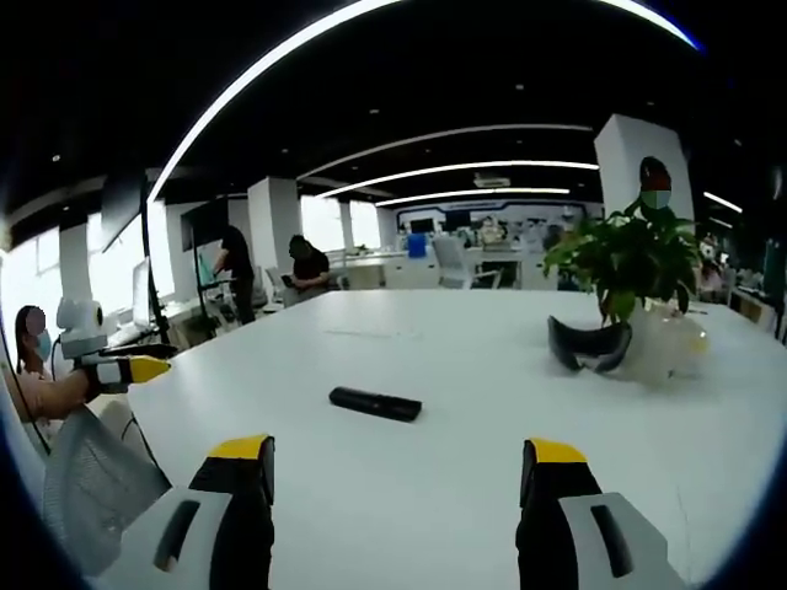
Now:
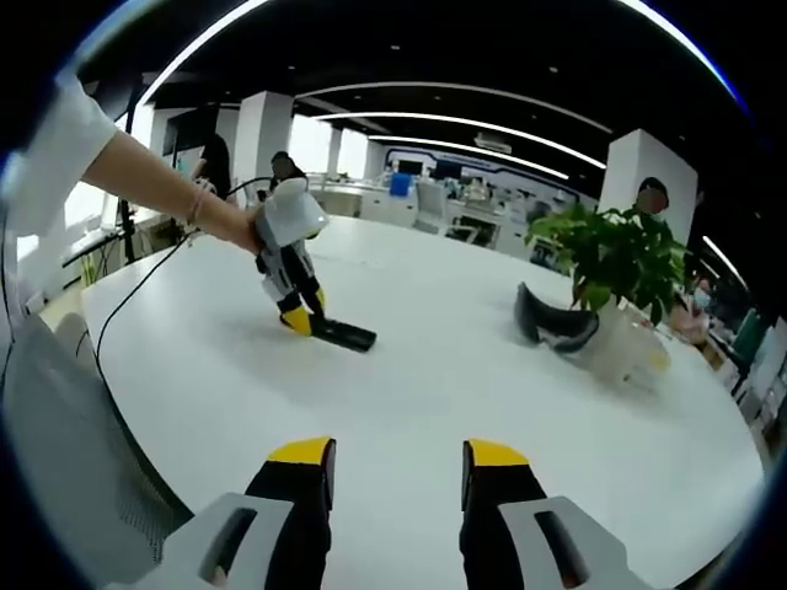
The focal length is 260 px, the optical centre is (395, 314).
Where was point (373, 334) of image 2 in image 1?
[418, 403]
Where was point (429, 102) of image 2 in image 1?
[422, 157]
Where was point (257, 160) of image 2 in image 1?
[275, 246]
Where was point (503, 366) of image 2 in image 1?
[548, 403]
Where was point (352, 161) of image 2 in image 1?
[366, 232]
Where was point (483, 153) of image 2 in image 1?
[486, 192]
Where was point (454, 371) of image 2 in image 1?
[501, 420]
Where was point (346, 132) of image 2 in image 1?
[353, 204]
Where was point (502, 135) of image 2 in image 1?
[497, 170]
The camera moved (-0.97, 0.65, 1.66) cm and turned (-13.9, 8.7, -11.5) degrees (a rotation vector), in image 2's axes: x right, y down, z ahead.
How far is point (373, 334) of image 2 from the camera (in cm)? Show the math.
Match in image 1: (418, 403)
Lens distortion: small
Without the rotation = (418, 403) rotated by (13.9, -8.7, 11.5) degrees = (367, 336)
Disparity in x = 367 - 373 = -6 px, too small to triangulate
Depth ≈ 34.8 cm
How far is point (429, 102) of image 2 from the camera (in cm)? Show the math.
Match in image 1: (422, 157)
Lens distortion: too large to triangulate
Depth ≈ 307.3 cm
